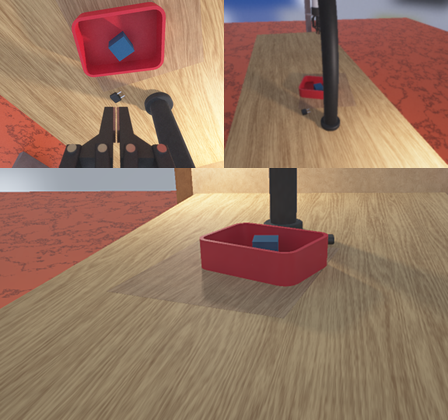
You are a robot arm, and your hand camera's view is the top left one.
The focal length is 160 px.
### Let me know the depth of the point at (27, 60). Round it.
Maybe 0.44 m.

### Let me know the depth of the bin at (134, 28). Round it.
Maybe 0.38 m.

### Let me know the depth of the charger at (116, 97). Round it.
Maybe 0.49 m.

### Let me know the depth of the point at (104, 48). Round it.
Maybe 0.41 m.

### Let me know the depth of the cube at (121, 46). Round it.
Maybe 0.36 m.

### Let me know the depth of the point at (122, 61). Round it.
Maybe 0.44 m.

